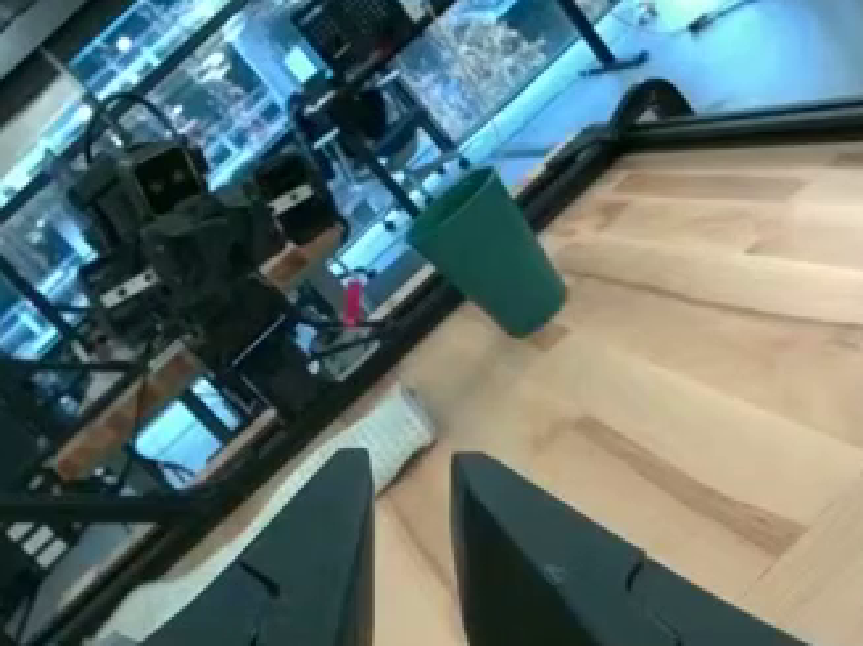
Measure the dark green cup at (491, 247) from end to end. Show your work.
True span ≈ 12.1 cm
Opposite edges: (442, 198), (556, 311)
Apparent span = √((556 - 442)² + (311 - 198)²) = 161 px
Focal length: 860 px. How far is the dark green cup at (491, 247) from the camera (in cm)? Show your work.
Distance from the camera = focal length · true span / apparent span = 860 · 12.1 / 161 = 64.6 cm
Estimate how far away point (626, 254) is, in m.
0.611
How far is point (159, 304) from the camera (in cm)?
57.8
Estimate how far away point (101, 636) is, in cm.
69.3
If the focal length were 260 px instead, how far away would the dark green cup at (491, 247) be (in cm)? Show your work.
Distance from the camera = focal length · true span / apparent span = 260 · 12.1 / 161 = 19.5 cm
